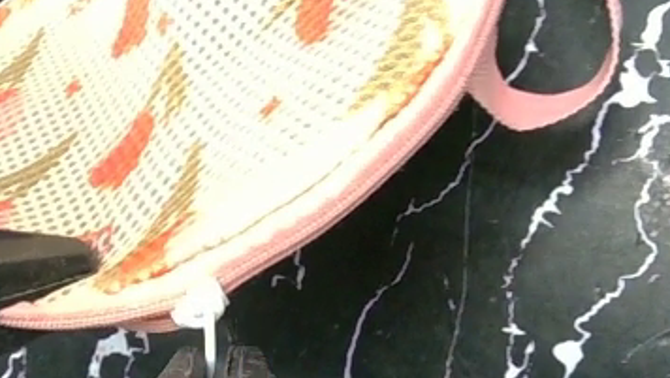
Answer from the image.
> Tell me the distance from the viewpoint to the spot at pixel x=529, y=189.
around 22.2 centimeters
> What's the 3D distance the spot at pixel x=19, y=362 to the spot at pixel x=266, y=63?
around 17.4 centimeters
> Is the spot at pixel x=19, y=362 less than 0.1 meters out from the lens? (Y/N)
N
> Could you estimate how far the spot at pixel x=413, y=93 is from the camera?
around 15.4 centimeters
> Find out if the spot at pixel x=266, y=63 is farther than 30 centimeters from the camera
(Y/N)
N
